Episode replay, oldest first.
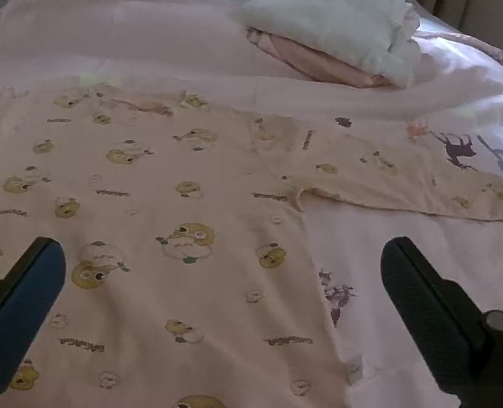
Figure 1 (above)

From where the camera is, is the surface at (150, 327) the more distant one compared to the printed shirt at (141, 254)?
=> No.
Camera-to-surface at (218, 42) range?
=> 0.607 m.
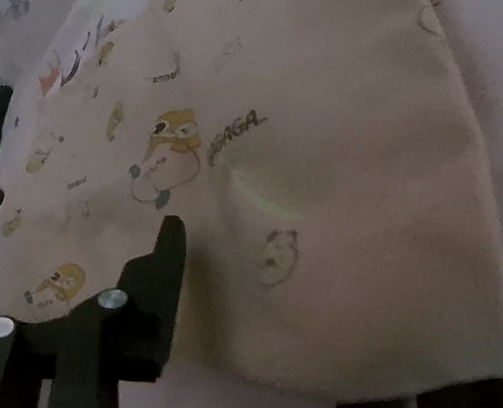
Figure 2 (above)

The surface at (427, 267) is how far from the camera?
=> 0.068 m.
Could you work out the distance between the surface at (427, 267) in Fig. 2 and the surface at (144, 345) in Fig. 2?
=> 0.055 m.
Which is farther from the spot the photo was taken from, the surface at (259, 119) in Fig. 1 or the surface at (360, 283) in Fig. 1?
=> The surface at (259, 119) in Fig. 1.
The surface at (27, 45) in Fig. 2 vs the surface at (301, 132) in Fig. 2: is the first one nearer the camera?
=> No.
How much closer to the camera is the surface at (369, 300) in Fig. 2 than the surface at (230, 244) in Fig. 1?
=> 0.296 m.
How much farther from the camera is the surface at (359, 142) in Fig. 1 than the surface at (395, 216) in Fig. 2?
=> 0.446 m.
